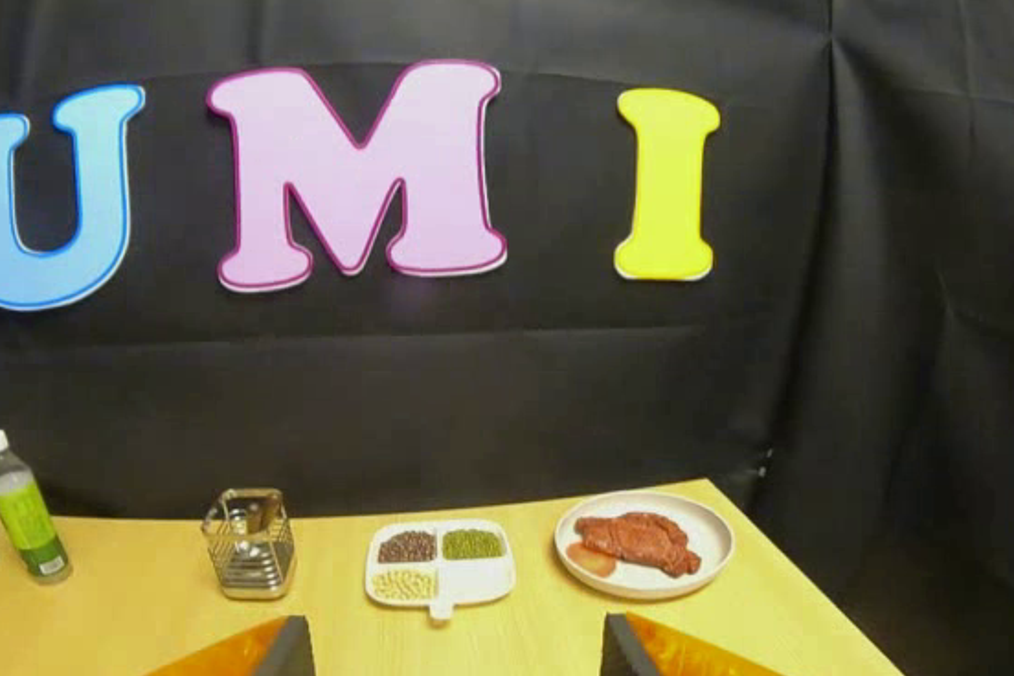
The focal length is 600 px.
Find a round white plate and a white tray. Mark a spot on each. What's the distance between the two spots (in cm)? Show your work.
Round white plate: at (642, 583), depth: about 58.3 cm
White tray: at (471, 579), depth: about 60.2 cm
Offset across the image: about 18.0 cm
Depth offset = 60.2 - 58.3 = 1.9 cm
Straight-line distance = sqrt(offset across the image^2 + depth offset^2) = sqrt(18.0^2 + 1.9^2) = 18.1 cm
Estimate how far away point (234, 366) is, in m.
0.742
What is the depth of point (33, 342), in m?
0.682
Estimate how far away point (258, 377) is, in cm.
75.2
